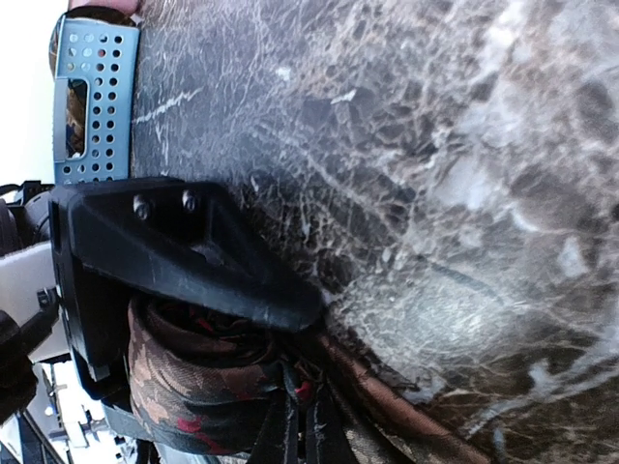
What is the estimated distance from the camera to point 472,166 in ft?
0.185

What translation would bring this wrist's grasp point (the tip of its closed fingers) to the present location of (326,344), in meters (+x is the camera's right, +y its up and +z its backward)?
(0.007, 0.018, -0.002)

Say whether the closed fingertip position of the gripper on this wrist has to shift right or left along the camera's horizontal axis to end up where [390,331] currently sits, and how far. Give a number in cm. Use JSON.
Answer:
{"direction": "right", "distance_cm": 2.2}

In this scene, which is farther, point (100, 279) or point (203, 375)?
point (100, 279)

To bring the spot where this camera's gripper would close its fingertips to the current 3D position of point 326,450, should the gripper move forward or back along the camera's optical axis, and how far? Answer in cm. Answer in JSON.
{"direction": "back", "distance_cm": 3.2}

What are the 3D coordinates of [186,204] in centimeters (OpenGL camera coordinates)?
(-4.2, 1.0, -11.7)

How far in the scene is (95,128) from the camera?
280mm

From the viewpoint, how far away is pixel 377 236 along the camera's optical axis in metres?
0.077

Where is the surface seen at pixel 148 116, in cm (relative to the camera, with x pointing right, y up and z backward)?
(-12.5, 9.5, -24.1)

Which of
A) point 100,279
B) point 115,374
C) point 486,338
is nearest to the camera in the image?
point 486,338

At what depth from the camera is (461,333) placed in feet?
0.201

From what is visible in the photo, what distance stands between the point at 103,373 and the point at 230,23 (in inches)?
6.55

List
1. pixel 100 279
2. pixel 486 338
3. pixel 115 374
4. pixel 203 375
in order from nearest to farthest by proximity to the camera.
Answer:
1. pixel 486 338
2. pixel 203 375
3. pixel 100 279
4. pixel 115 374

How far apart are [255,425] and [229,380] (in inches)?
0.88

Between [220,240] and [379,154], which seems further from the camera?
[220,240]

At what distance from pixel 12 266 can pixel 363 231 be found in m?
0.147

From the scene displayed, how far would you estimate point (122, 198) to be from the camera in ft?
0.319

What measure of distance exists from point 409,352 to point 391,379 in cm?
1.1

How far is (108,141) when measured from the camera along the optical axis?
29.5cm

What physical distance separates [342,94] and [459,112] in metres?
0.033

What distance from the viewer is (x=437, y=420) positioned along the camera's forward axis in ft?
0.218

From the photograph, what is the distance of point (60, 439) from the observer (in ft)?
8.026

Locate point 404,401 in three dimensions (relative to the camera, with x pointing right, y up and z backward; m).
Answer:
(0.026, -0.043, -0.074)

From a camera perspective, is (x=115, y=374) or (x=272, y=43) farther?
(x=115, y=374)

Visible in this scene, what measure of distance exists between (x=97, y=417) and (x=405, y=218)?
13.142ft

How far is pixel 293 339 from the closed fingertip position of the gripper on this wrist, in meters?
0.021

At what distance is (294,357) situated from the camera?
0.322ft
